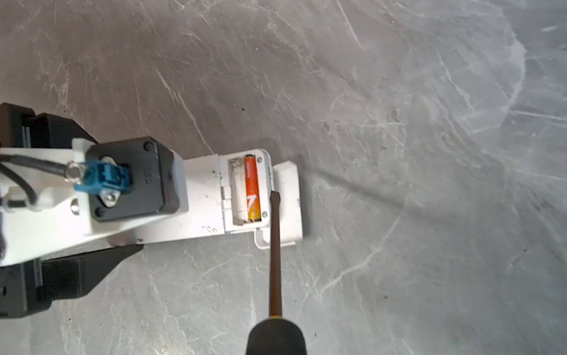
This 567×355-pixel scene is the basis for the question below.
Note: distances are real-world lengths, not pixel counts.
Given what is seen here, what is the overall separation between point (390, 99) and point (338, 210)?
0.089 metres

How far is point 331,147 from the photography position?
0.251 m

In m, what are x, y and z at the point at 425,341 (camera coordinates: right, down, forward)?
(0.088, 0.096, 0.201)

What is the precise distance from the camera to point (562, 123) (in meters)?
0.217

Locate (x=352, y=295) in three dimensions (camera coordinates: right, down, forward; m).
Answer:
(0.047, 0.075, 0.218)

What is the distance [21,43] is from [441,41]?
45.1 cm

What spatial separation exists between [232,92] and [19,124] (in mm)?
157

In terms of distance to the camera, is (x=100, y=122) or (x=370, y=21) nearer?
(x=370, y=21)

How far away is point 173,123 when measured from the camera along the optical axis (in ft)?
0.964

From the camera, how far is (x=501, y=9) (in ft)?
0.817

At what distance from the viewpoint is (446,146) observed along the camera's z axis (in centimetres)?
23.1

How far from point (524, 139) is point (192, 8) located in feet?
0.996

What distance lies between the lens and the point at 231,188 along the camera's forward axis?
0.232m

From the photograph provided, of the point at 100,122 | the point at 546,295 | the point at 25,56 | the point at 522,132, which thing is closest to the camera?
the point at 546,295

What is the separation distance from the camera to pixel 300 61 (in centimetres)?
27.9

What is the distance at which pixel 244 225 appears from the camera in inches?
9.04

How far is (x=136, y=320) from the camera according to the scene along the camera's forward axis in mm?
250

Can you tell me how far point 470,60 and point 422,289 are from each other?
0.520ft

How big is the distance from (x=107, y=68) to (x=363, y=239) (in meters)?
0.299

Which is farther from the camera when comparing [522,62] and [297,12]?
[297,12]

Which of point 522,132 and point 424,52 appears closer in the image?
point 522,132

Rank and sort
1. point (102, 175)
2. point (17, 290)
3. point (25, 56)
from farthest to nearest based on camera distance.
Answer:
1. point (25, 56)
2. point (17, 290)
3. point (102, 175)

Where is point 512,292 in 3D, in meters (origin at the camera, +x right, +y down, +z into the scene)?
(0.139, 0.065, 0.197)
